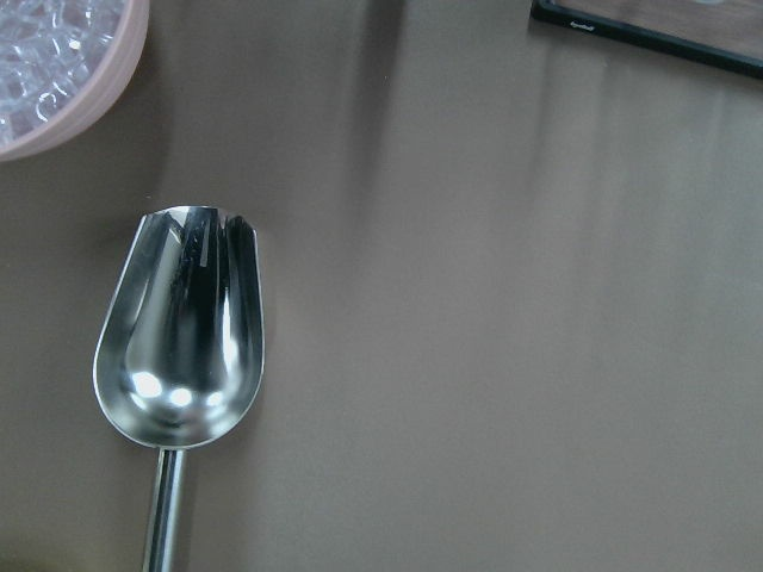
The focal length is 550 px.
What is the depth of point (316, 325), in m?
0.367
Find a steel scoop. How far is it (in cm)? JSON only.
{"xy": [179, 354], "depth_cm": 33.1}
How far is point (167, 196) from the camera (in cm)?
35.6
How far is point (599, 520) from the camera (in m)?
0.386
